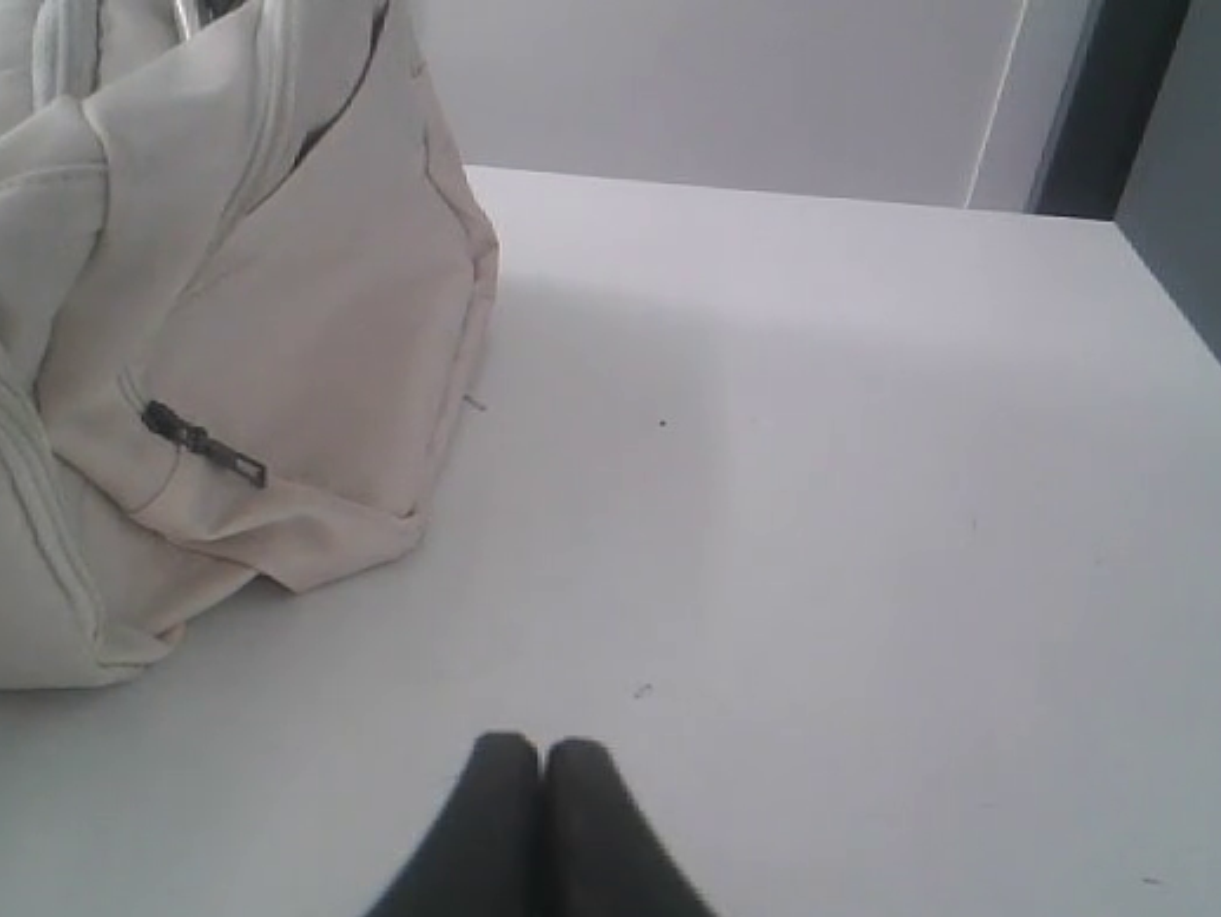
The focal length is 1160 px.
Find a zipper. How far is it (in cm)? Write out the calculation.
Pixel: (159, 418)
Endpoints: (145, 410), (267, 483)
Size in pixels = √((267 − 145)² + (483 − 410)²) = 142 px
Actual size ≈ 4.2 cm
Depth = focal length × actual size / size in pixels = 1160 × 4.2 / 142 = 34.3 cm
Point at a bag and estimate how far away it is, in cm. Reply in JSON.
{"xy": [144, 293], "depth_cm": 27.6}
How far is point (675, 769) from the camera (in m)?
0.333
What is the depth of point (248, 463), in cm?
36.1
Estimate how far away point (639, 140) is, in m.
1.105
